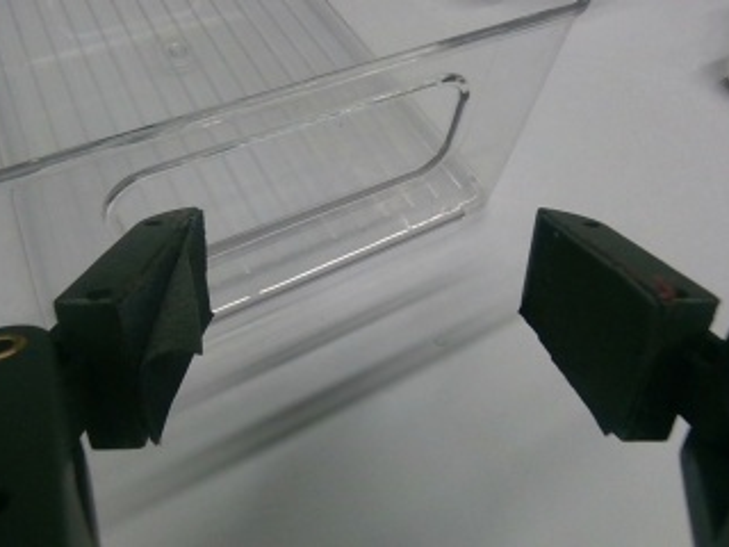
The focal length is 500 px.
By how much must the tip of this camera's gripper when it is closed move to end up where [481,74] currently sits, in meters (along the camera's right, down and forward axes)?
(0.028, -0.044, 0.013)

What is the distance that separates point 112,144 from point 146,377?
0.041 metres

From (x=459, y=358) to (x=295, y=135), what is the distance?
107 millimetres

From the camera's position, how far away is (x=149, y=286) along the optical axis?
0.078m

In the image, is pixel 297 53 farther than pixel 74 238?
Yes

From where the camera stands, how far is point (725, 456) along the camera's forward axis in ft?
0.224

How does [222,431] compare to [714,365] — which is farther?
[222,431]

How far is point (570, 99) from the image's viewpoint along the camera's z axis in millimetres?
222

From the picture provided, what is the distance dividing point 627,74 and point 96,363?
0.253 meters

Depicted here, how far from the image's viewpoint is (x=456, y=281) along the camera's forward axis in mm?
170

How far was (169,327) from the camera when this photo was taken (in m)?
0.084

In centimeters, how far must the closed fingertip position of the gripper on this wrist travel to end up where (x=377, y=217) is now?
7.2

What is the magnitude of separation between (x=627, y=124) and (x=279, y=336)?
17.5 cm

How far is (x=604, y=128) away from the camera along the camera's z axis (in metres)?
0.214

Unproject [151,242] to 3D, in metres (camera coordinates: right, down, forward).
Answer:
(-0.038, -0.005, 0.086)

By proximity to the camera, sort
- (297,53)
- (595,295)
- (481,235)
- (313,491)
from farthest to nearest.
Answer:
(297,53) → (481,235) → (313,491) → (595,295)

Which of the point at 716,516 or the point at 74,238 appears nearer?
the point at 716,516

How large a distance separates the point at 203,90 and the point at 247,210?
66 mm

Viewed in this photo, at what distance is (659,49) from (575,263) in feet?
0.707

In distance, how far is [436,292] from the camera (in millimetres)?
167

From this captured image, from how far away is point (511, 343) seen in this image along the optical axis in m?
0.160

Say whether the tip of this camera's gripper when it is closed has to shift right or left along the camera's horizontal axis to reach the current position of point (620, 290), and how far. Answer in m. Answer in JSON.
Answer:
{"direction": "right", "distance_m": 0.041}

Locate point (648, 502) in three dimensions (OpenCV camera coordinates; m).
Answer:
(0.079, 0.064, 0.140)

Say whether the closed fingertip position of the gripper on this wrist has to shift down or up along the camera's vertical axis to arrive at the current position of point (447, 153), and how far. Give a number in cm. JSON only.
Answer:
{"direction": "up", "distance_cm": 2.9}

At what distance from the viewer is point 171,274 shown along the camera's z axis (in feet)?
0.281

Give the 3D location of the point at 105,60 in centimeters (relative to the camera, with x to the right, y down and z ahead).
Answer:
(-11.1, -9.2, 20.7)

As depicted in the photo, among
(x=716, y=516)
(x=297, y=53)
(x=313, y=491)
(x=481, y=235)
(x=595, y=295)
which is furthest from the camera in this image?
(x=297, y=53)
